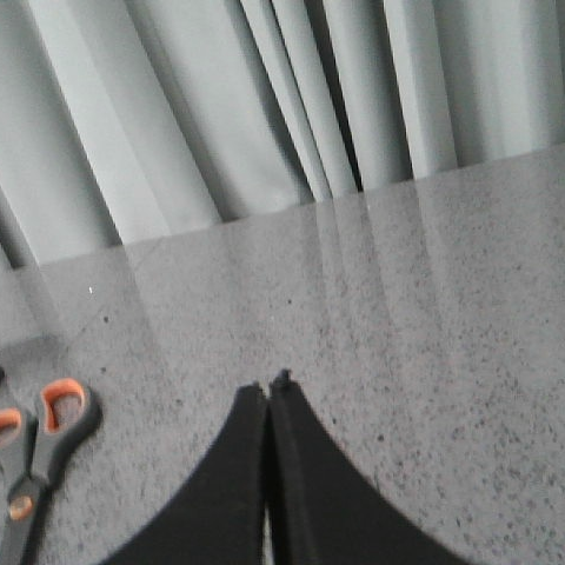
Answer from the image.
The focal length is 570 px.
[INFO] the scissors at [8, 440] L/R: left
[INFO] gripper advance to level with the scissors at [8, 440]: 0.180 meters
